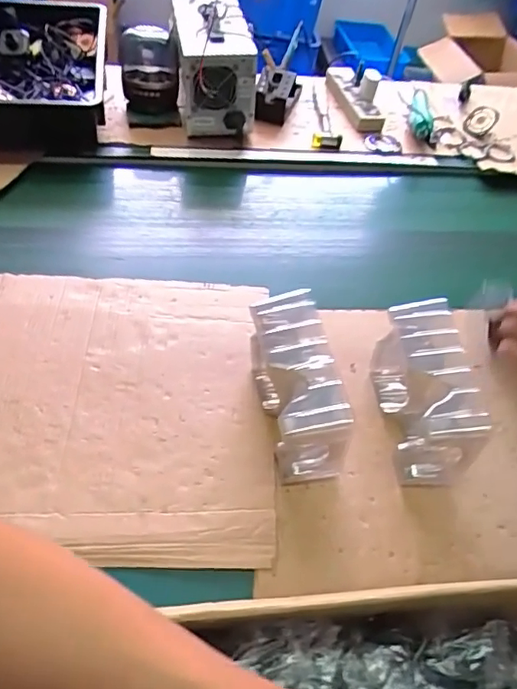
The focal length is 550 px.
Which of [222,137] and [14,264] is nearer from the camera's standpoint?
[14,264]

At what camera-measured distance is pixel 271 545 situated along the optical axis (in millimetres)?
571

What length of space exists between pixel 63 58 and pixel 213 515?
810 millimetres

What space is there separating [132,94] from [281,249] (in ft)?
1.233

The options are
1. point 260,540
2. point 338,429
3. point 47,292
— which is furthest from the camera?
point 47,292

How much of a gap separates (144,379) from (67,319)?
5.39 inches

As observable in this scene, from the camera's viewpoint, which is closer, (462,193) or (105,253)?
(105,253)

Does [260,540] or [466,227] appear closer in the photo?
[260,540]

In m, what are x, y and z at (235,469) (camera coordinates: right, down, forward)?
(-0.026, 0.140, 0.613)

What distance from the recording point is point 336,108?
0.996m

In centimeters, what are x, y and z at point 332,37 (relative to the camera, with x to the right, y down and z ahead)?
(25.2, -105.0, 187.3)

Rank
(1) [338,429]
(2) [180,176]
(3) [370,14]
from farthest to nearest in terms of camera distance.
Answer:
(3) [370,14], (2) [180,176], (1) [338,429]

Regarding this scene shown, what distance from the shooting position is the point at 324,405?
1.711ft

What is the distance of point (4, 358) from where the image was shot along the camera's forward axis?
0.669 meters

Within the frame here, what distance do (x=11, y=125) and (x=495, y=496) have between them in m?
0.868

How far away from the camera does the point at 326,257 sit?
0.837 metres

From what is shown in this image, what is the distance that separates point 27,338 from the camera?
2.253 ft

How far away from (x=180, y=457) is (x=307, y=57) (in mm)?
1559

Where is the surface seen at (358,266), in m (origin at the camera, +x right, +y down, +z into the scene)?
(0.151, -0.119, 0.833)

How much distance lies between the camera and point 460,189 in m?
0.929

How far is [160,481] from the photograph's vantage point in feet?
1.976

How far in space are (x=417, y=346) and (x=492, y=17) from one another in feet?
5.584

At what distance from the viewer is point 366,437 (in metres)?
0.653
